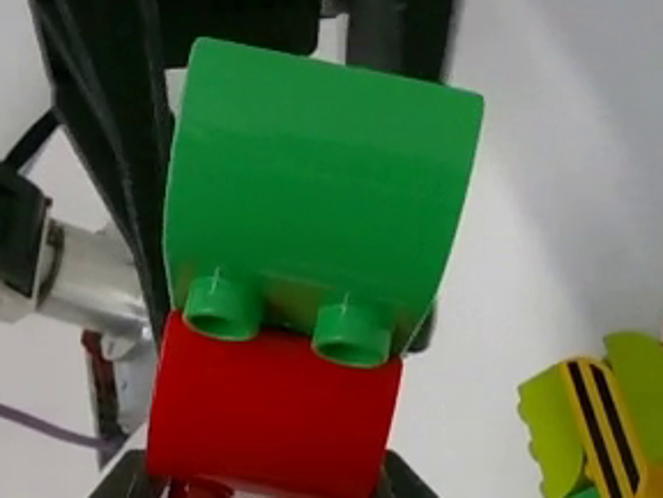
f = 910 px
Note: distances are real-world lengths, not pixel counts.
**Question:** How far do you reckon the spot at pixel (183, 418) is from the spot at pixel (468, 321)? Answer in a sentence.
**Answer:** The actual distance between the spot at pixel (183, 418) and the spot at pixel (468, 321) is close to 11.9 inches.

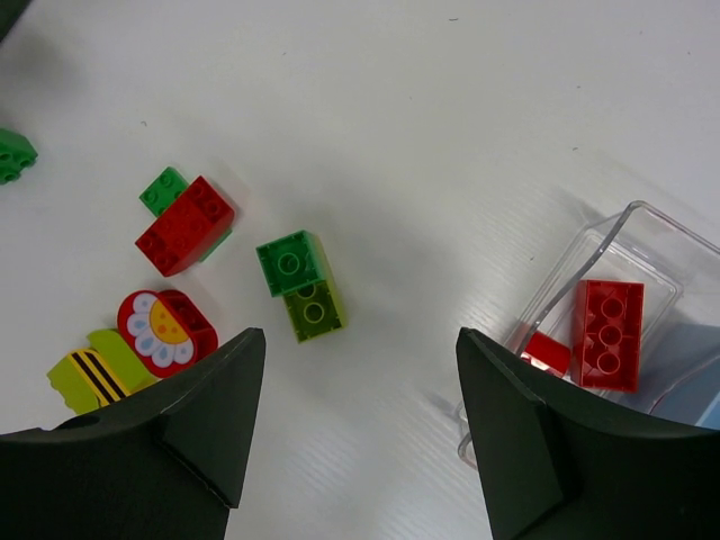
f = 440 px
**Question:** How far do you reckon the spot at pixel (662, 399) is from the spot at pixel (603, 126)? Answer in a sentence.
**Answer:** The actual distance between the spot at pixel (662, 399) and the spot at pixel (603, 126) is close to 6.7 inches.

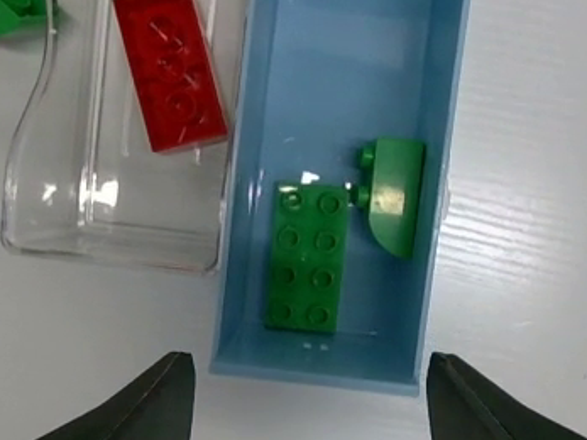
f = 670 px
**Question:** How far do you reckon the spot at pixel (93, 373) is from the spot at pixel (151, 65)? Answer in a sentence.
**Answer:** The actual distance between the spot at pixel (93, 373) and the spot at pixel (151, 65) is close to 5.5 inches.

